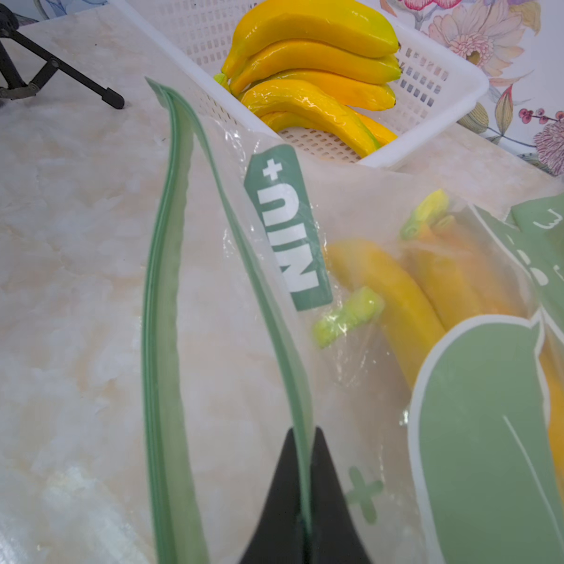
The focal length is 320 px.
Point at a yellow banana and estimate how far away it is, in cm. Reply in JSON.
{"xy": [343, 24], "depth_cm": 30.7}
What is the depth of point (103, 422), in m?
0.22
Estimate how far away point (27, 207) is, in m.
0.30
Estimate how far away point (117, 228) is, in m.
0.30
